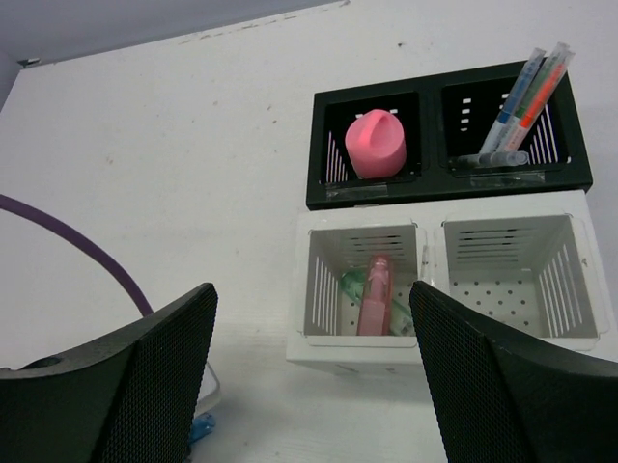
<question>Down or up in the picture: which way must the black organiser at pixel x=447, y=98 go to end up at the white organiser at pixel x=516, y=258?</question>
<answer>down</answer>
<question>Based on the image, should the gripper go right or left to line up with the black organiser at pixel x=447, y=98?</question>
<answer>right</answer>
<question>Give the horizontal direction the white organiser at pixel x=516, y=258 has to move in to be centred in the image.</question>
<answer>left</answer>
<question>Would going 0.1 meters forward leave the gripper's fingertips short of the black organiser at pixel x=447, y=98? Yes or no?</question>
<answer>yes</answer>
